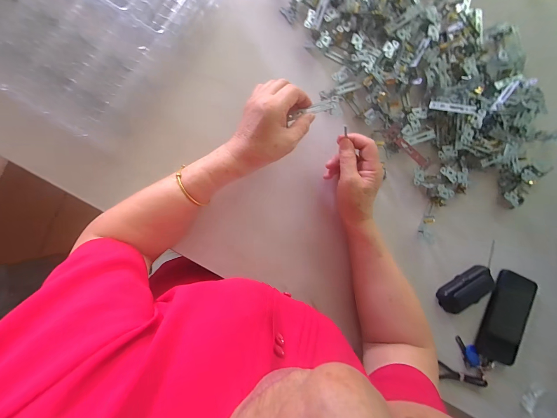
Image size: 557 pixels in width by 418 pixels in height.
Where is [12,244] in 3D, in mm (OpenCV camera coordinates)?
(-730, 97, 691)

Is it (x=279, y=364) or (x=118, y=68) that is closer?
(x=279, y=364)

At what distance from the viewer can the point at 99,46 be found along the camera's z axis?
1.128 feet

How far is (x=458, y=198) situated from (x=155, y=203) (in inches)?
20.95

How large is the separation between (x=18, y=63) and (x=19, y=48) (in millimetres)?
22

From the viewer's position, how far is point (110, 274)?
0.257 meters

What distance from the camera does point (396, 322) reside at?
15.16 inches

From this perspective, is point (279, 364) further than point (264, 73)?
No

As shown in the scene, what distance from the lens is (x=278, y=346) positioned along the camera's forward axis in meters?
0.269

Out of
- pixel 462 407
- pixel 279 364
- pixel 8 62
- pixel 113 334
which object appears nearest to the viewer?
pixel 113 334

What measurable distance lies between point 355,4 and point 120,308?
558mm

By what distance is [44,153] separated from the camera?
37.2 centimetres

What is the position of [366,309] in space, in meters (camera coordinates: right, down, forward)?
(0.142, 0.163, 0.409)

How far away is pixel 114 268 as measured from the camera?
0.875 feet

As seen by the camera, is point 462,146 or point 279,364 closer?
point 279,364

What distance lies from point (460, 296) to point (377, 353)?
0.646 feet

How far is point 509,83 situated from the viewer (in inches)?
18.03

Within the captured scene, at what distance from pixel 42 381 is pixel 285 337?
0.663 feet

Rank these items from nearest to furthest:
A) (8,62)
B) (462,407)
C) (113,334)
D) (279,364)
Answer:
(113,334) → (279,364) → (8,62) → (462,407)

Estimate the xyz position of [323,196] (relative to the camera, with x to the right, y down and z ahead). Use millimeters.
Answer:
(77, -21, 435)

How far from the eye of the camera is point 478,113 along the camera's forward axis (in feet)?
1.429

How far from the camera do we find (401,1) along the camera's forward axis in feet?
1.484

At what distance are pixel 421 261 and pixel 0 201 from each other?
3.326ft
